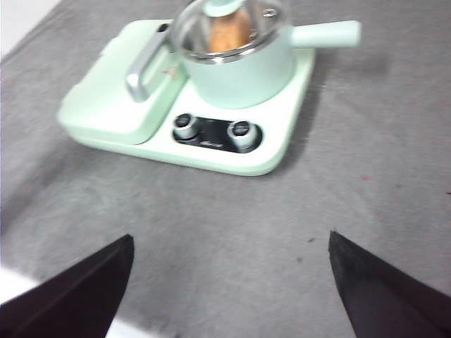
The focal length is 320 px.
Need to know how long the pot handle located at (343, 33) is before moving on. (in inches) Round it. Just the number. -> 3
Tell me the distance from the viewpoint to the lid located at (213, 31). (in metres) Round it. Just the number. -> 0.42
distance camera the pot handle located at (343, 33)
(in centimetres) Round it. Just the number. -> 38
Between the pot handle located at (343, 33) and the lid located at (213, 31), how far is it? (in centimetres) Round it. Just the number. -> 16
